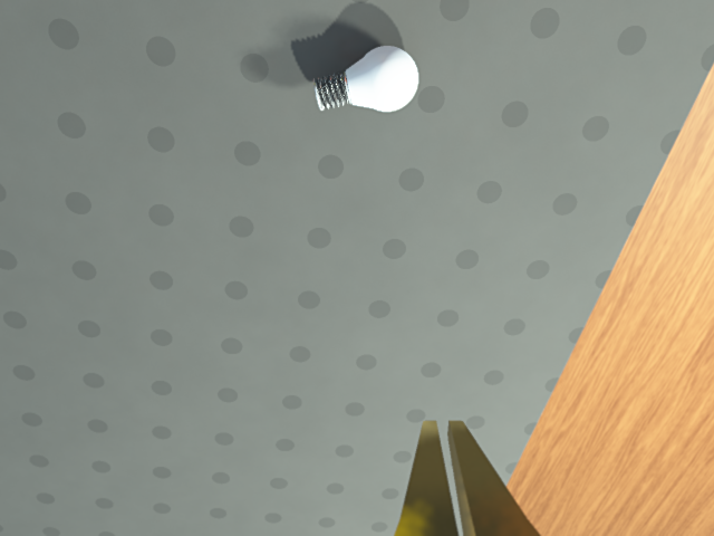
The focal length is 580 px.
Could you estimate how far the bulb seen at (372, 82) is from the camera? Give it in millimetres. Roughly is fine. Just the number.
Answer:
280
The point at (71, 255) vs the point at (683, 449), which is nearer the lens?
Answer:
point at (71, 255)
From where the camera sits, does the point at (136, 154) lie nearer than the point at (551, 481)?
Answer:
Yes.
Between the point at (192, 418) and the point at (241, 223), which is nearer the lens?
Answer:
point at (241, 223)
